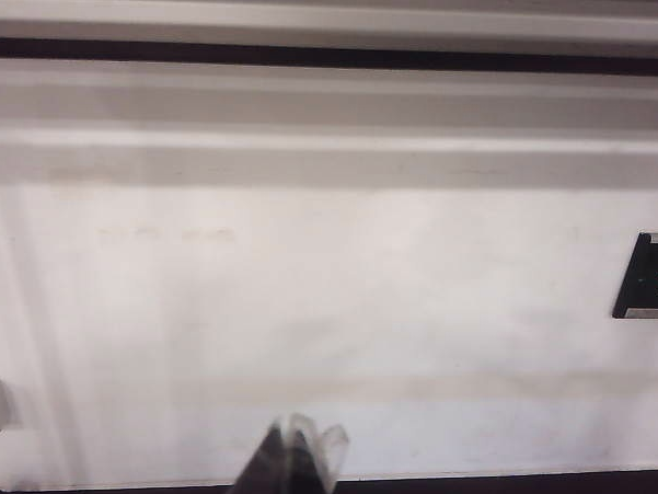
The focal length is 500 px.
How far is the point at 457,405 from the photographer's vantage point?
2.124ft

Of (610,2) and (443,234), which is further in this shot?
(443,234)

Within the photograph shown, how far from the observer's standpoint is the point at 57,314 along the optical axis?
0.536 metres

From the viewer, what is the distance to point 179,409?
606 mm

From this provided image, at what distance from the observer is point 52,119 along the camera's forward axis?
17.41 inches

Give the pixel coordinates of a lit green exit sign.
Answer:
(646, 276)

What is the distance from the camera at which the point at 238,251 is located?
517mm

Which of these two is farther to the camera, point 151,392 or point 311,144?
point 151,392

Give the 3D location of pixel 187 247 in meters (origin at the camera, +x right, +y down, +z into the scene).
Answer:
(-0.145, 0.000, 0.510)

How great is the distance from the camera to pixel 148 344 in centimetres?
56.0

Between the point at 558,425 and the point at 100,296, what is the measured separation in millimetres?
611

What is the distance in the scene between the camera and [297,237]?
1.694 feet

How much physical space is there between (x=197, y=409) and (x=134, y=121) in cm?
34.9

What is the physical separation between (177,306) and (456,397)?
1.200 ft

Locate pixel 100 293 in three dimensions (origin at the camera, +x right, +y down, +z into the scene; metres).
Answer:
(-0.241, 0.048, 0.526)

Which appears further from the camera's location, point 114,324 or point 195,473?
point 195,473

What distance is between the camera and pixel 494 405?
2.150 feet

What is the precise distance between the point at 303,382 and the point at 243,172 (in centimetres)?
27.1
